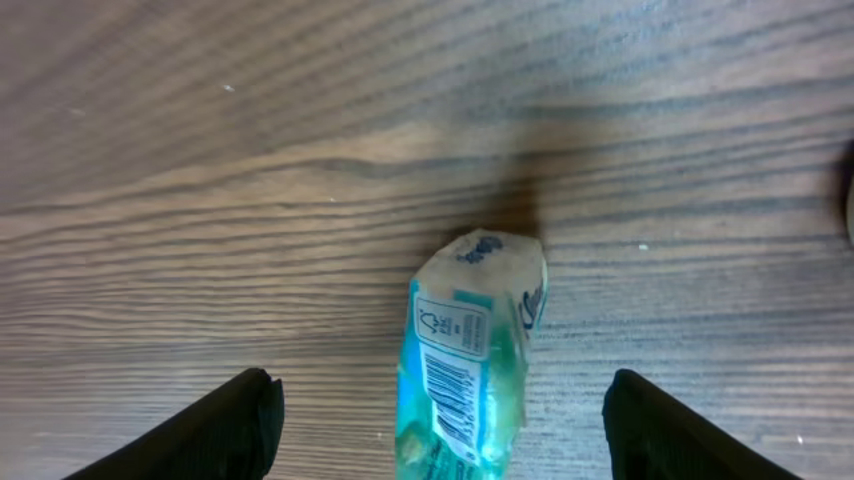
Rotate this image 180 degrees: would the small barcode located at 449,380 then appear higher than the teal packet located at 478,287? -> yes
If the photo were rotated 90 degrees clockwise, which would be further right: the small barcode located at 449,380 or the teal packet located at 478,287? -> the teal packet
